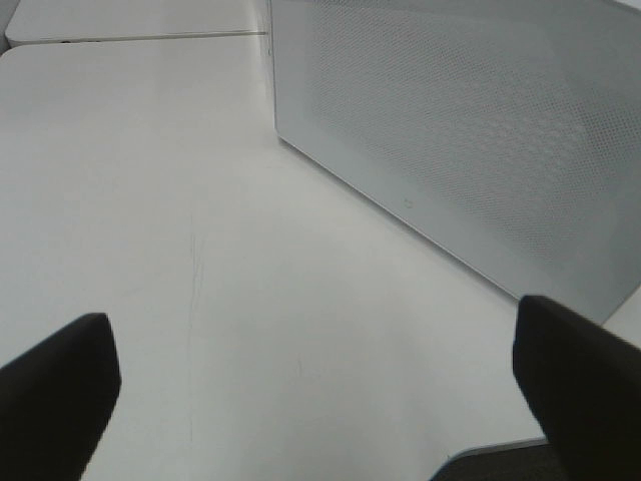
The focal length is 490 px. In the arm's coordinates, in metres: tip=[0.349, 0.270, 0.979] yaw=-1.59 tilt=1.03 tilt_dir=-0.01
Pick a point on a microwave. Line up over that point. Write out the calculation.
Microwave: at (472, 131)
Where the gripper would land: below the picture
Error right in the picture ≈ 0.111 m
Error up in the picture ≈ 0.217 m
Picture right, in the arm's axes = (cos(yaw), sin(yaw)) = (cos(-1.59), sin(-1.59)) = (-0.019, -1.000)
Picture up, in the arm's axes = (-sin(yaw), cos(yaw)) = (1.000, -0.019)
Move = error right × picture right + error up × picture up = 0.111 × (-0.019, -1.000) + 0.217 × (1.000, -0.019) = (0.215, -0.115) m
Goal = tip + move = (0.349, 0.270) + (0.215, -0.115) = (0.564, 0.155) m
Length of the move = √(0.215² + (-0.115)²) = 0.244 m
Lined up before moving (within 0.02 m)? 0.244 ≥ 0.02, so no
